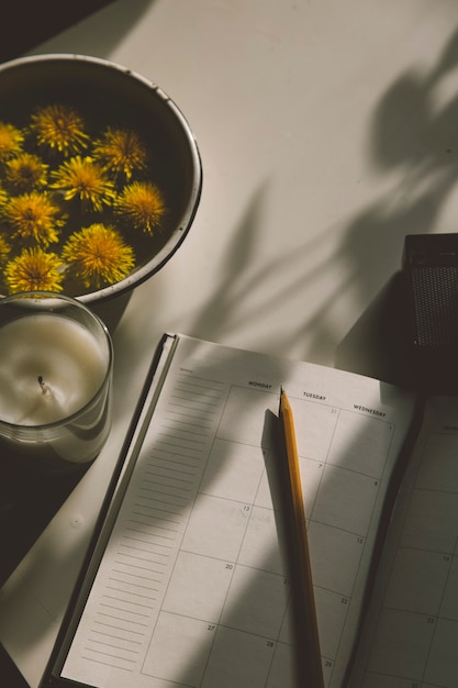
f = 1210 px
Is the breadth of the yellow dandelion flower at (98, 255) smaller than 2 cm? Return a boolean.
False
please estimate depth for the yellow dandelion flower at (98, 255)
Round it.
65 cm.
